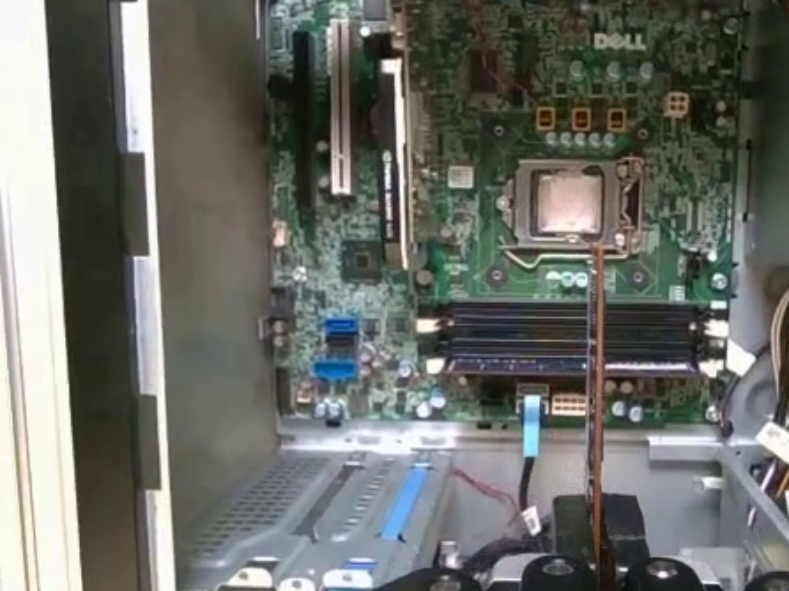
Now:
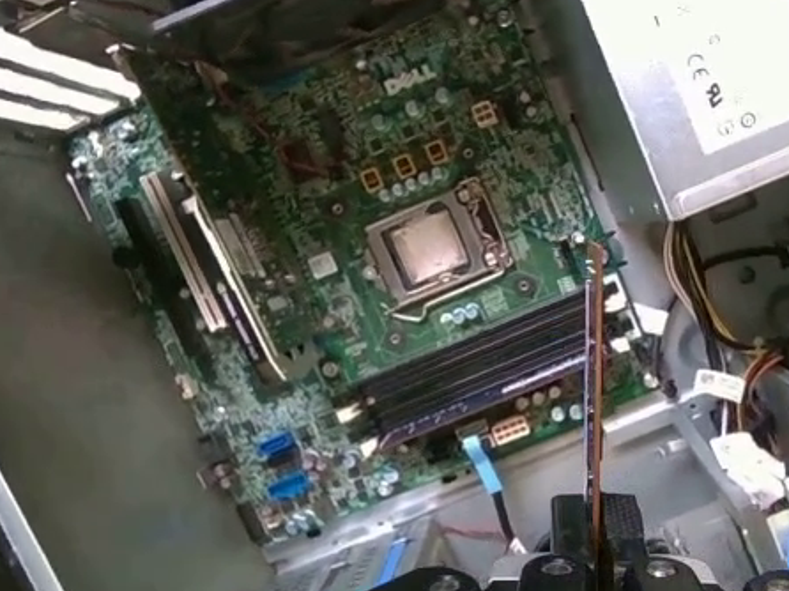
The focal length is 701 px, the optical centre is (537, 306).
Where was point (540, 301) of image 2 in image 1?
[646, 298]
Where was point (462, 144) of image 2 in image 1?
[641, 122]
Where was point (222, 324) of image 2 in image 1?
[345, 190]
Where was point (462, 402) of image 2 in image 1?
[536, 360]
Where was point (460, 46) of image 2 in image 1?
[680, 33]
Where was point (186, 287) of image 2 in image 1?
[327, 141]
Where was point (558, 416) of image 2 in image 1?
[617, 411]
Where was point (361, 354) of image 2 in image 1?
[458, 276]
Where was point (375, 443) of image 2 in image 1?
[442, 364]
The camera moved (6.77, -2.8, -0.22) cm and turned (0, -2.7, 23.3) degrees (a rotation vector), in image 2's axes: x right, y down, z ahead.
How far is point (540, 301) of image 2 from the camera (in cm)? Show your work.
Same point in image 1: (646, 298)
Lens distortion: small
Without the rotation = (646, 298) rotated by (0, 2.7, -23.3) degrees = (667, 248)
Parallax in x = 667 - 540 = 127 px
Pixels from centre = 667 - 537 = 130 px
Depth = (focal length * move right - pixels from centre * move ahead) / parallax = (701 * 6.77 - 130 * (-0.22)) / 127 = (4745.77 - (-28.6)) / 127 = 4774.37 / 127 = 37.6 cm
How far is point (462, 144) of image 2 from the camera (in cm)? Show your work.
Same point in image 1: (641, 122)
Lens distortion: small
Without the rotation = (641, 122) rotated by (0, 2.7, -23.3) degrees = (592, 88)
Parallax in x = 592 - 462 = 130 px
Pixels from centre = 592 - 537 = 55 px
Depth = (focal length * move right - pixels from centre * move ahead) / parallax = (701 * 6.77 - 55 * (-0.22)) / 130 = (4745.77 - (-12.1)) / 130 = 4757.87 / 130 = 36.6 cm
